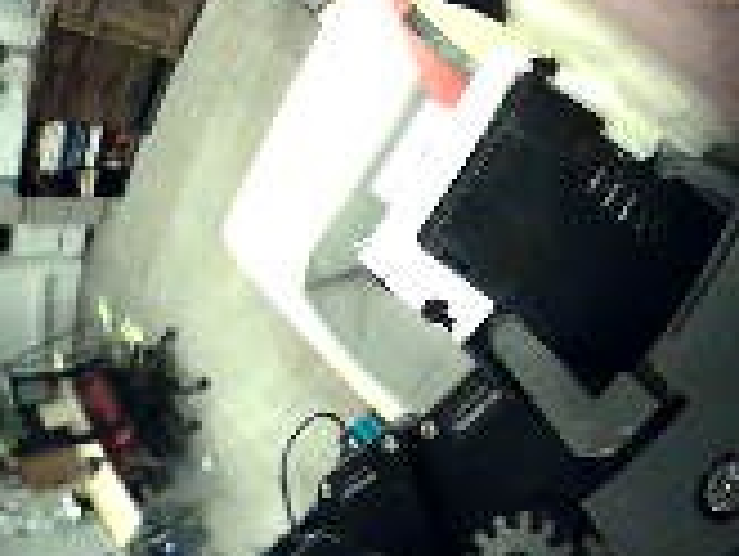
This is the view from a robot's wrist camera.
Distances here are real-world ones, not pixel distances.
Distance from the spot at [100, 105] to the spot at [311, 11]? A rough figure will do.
139 cm.

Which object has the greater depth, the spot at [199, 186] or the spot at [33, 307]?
The spot at [33, 307].

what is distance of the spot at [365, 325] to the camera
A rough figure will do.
27 cm.

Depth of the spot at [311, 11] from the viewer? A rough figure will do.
112 cm.

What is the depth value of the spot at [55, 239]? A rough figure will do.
223 cm.

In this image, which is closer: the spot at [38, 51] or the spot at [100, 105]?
The spot at [38, 51].

